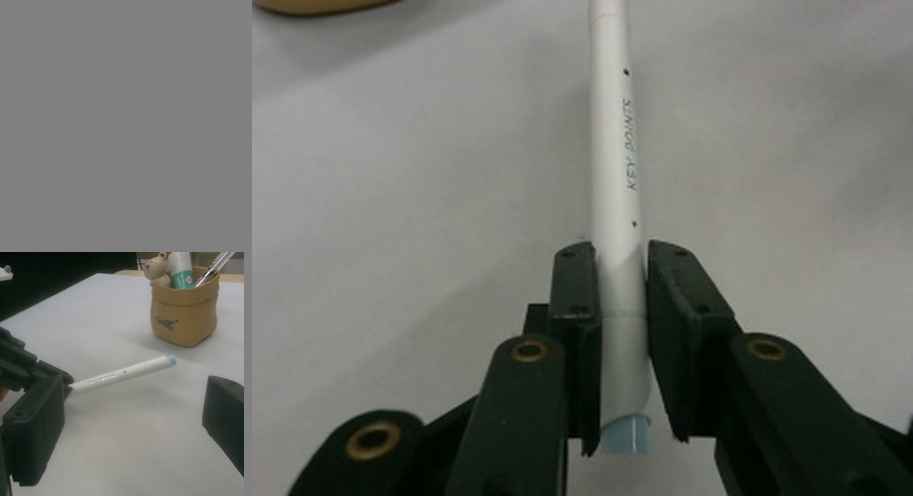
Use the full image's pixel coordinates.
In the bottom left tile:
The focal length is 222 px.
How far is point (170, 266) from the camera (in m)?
0.266
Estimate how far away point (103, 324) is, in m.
0.384
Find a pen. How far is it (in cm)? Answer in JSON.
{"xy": [122, 374], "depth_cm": 21.5}
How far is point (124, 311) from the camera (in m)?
0.406
